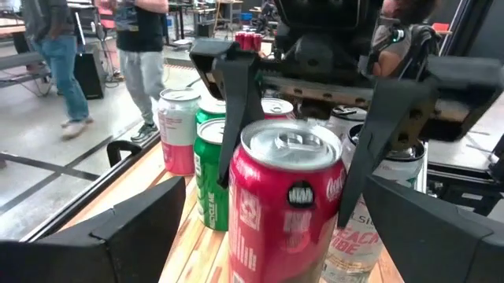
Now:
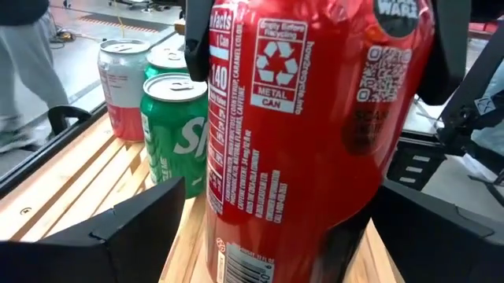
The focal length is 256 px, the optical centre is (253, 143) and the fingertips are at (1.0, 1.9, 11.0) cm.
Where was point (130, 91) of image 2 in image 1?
[183, 132]
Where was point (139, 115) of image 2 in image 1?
[190, 153]
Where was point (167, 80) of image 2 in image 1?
[216, 124]
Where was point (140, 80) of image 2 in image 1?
[192, 123]
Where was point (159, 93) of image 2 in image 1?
[210, 136]
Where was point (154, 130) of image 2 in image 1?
[204, 167]
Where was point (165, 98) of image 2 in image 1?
[215, 141]
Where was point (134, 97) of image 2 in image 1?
[186, 137]
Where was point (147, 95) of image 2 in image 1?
[200, 138]
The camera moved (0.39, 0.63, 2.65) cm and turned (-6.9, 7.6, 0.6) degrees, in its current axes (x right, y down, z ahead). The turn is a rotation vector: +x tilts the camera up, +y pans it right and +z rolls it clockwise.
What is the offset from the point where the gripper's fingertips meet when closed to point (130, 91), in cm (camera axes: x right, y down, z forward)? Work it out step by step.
Match in image 1: (183, 132)
Lens distortion: small, but the shift is too small to rely on once the turn is undone
Depth ≈ 29.8 cm
Right of the camera ≈ -14.5 cm
Down from the camera ≈ -6.1 cm
From the fingertips = (right, down, depth) − fingertips = (-14.5, -6.1, 29.8) − (1.0, 1.9, 11.0) = (-15.5, -8.0, 18.8) cm
Would the fingertips close on that exact spot? no
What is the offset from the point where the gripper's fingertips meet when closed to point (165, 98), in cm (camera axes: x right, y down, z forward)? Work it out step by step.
Match in image 1: (215, 141)
Lens distortion: small
Corrected for the turn = (215, 141) rotated by (6.9, -7.6, -0.6) degrees = (179, 110)
Parallax in x = 179 − 165 = 14 px
Pixels from centre = 179 − 253 = -74 px
Depth = (focal length × move right − pixels from centre × move ahead) / parallax = (256 × 0.39 − (-74) × 2.65) / 14 = (99.84 − (-196.1)) / 14 = 295.94 / 14 = 21.1 cm
Right of the camera = (x − centre x) × depth / focal length = (165 − 253) × 21.1 / 256 = -7.3 cm
Down from the camera = (y − centre y) × depth / focal length = (98 − 143) × 21.1 / 256 = -3.7 cm
From the fingertips = (right, down, depth) − fingertips = (-7.3, -3.7, 21.1) − (1.0, 1.9, 11.0) = (-8.3, -5.6, 10.1) cm
Would the fingertips close on that exact spot? no
